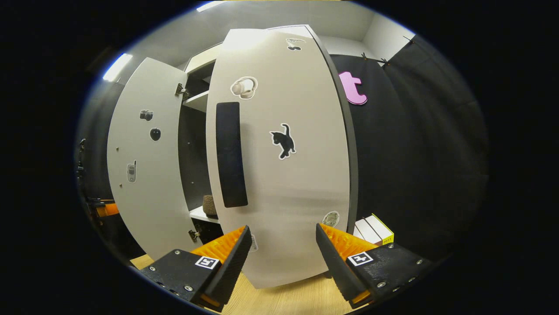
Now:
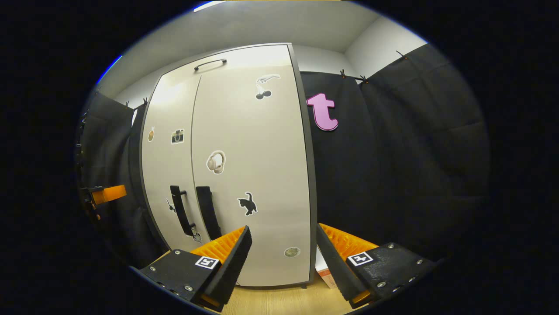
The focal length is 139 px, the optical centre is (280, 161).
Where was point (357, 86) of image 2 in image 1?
[380, 67]
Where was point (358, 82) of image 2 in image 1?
[380, 64]
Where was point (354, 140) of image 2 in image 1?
[386, 116]
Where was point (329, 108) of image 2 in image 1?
[356, 85]
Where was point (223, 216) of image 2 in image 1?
[248, 160]
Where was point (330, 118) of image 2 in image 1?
[359, 93]
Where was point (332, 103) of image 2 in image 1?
[359, 81]
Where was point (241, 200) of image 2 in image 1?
[275, 135]
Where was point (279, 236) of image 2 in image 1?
[324, 192]
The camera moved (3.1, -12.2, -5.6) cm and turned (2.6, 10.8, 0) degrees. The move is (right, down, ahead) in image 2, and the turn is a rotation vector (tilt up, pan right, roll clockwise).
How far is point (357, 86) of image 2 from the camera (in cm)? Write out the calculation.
Match in image 1: (380, 67)
Lens distortion: too large to triangulate
Depth by eye: about 87.7 cm
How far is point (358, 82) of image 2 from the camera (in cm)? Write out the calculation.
Match in image 1: (380, 64)
Lens distortion: too large to triangulate
Depth by eye: about 91.7 cm
